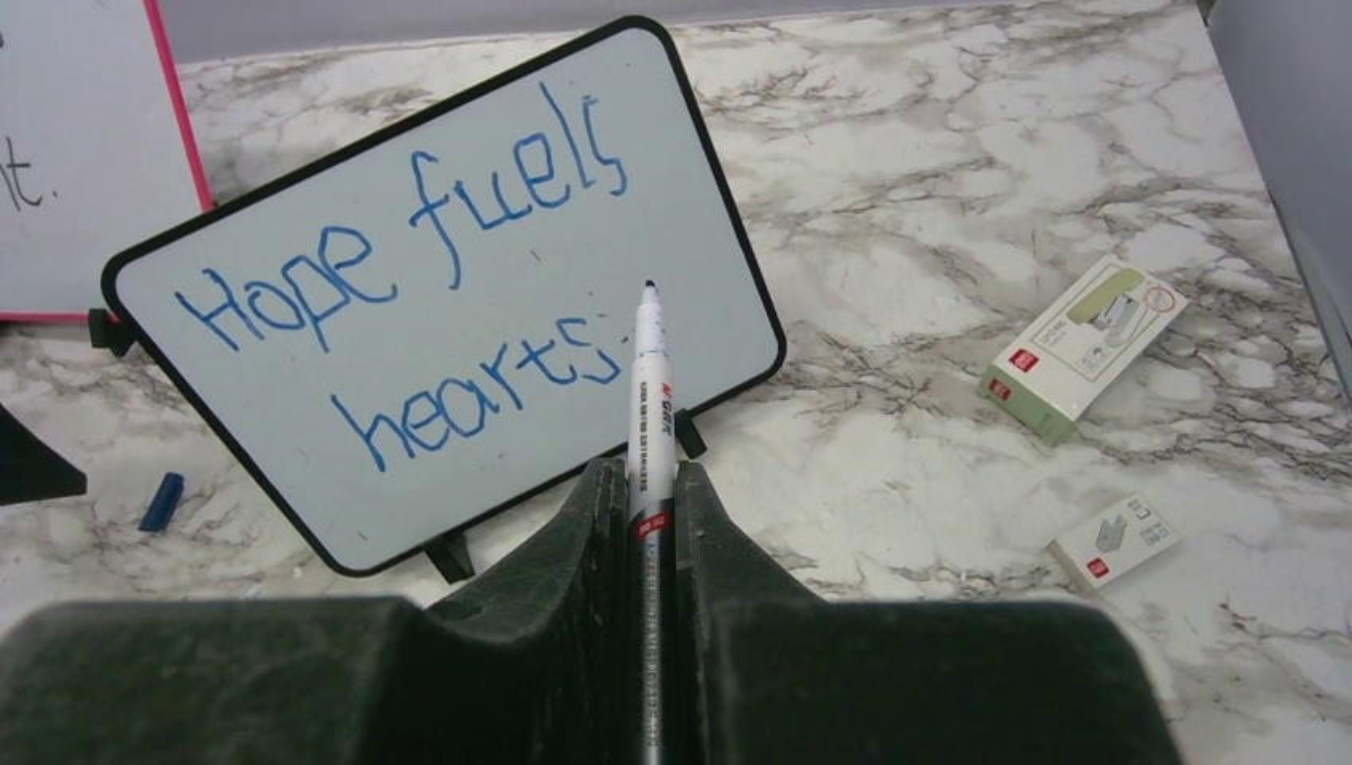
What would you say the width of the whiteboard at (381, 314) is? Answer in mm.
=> around 205 mm
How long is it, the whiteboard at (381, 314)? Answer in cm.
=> around 29.6 cm
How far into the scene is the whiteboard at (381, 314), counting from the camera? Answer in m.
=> around 0.354 m
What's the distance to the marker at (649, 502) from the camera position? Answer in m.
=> around 0.113 m
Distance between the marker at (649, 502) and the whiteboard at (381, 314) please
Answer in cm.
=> around 28.8 cm
